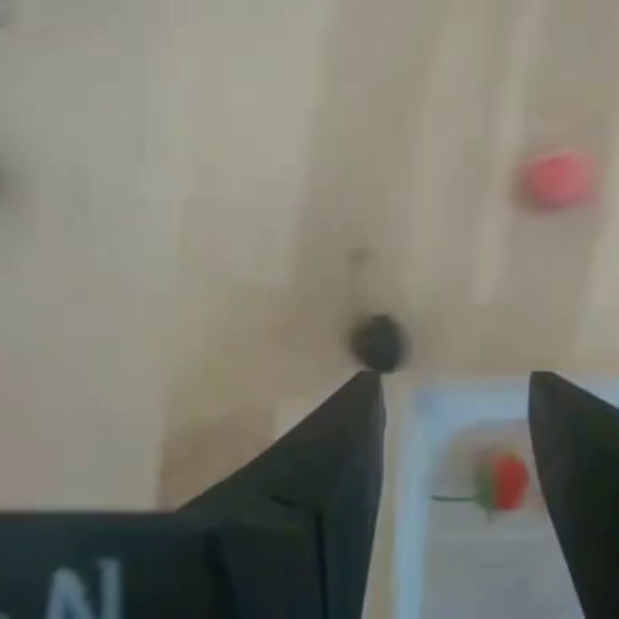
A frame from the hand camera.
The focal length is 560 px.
From the fingertips, how far forward (along the gripper axis) is the dark berry? [meters] Return JSON.
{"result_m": 0.126}
